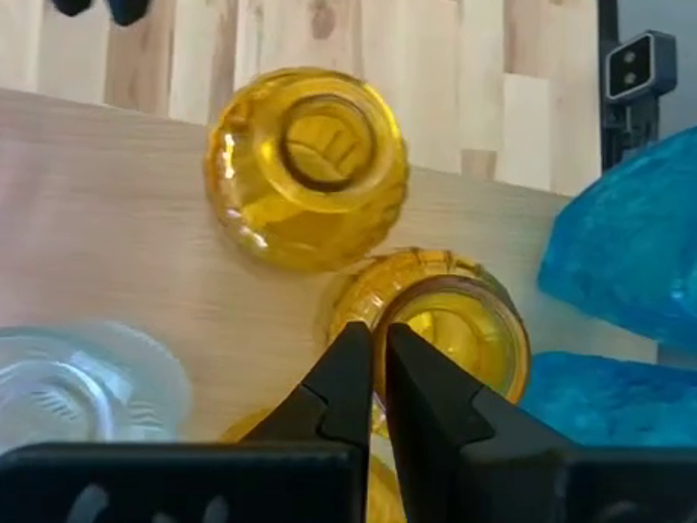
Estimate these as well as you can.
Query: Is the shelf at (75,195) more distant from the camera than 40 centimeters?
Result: no
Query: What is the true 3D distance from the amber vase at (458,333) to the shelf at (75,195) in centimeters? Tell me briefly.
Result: Around 16.0 centimeters, point to point.
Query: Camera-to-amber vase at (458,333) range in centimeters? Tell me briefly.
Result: 11.7 centimeters.
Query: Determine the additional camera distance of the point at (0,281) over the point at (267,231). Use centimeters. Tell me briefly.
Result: Something like 5.6 centimeters.
